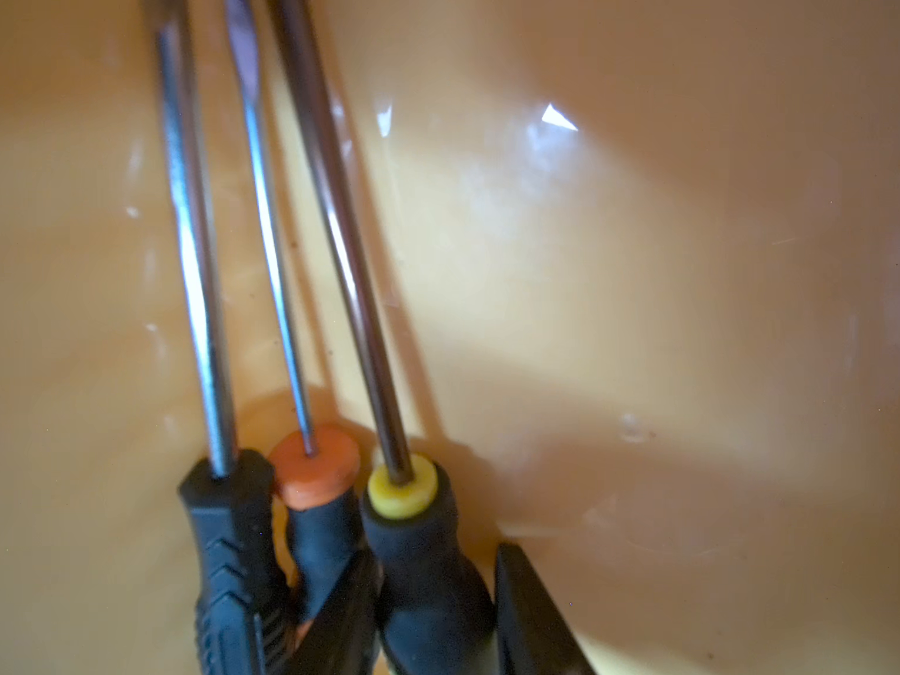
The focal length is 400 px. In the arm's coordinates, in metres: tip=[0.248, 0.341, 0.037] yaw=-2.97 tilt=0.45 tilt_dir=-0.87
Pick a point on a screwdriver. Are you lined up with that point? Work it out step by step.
Screwdriver: pixel (225, 489)
Going straight down, the gripper lands at: (439, 572)
Offset right in the image ≈ -0.042 m
Offset up in the image ≈ 0.022 m
Image right, in the arm's axes = (cos(yaw), sin(yaw)) = (cos(-2.97), sin(-2.97)) = (-0.985, -0.171)
Image up, in the arm's axes = (-sin(yaw), cos(yaw)) = (0.171, -0.985)
Move = offset right × image right + offset up × image up = -0.042 × (-0.985, -0.171) + 0.022 × (0.171, -0.985) = (0.045, -0.014) m
Goal = tip + move = (0.248, 0.341) + (0.045, -0.014) = (0.293, 0.327) m
Length of the move = √(0.045² + (-0.014)²) = 0.047 m
Lined up (within 0.02 m)? 0.047 ≥ 0.02, so no
